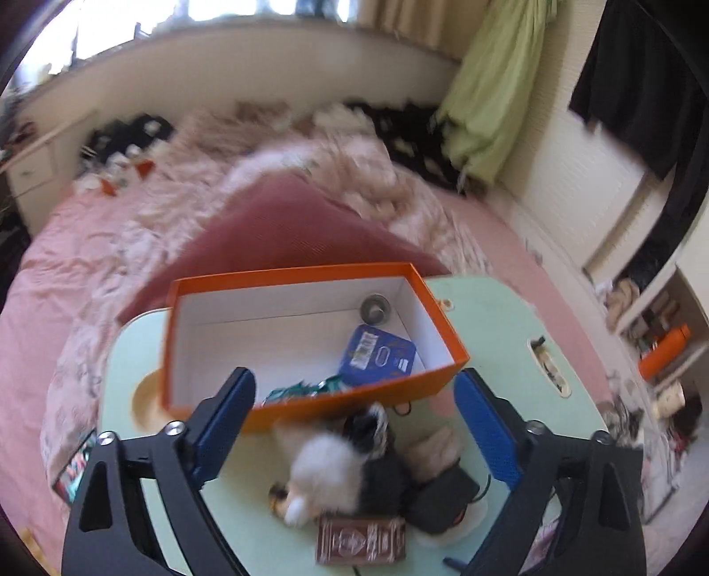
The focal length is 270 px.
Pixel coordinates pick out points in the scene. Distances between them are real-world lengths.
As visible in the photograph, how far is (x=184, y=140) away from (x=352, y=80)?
78.5 cm

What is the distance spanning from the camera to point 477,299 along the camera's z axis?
1.292ft

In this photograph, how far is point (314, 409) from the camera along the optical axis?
182 millimetres

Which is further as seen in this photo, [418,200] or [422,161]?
[422,161]

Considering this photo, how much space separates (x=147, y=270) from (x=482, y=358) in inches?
23.87

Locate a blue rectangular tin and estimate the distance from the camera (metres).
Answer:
[376, 354], 0.259 metres

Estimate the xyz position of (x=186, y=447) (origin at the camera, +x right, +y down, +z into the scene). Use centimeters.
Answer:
(-4.6, 4.1, 5.7)

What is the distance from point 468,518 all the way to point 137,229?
31.43 inches

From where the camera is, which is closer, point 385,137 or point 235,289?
point 235,289

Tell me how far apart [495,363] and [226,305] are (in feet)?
1.073

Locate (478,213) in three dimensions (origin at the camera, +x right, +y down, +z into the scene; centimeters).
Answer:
(51.9, -34.8, 98.3)

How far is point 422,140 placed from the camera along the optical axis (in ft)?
3.659

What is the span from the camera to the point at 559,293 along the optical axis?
764mm

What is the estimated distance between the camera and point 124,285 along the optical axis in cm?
40.8

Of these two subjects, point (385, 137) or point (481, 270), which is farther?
point (385, 137)

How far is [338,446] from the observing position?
0.165 metres

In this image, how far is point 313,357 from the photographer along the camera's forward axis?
0.262 metres

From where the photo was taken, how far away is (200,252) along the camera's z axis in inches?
12.14

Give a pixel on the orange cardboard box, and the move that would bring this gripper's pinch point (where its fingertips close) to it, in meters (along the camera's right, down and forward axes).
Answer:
(310, 402), offset (-0.027, 0.035, 0.042)
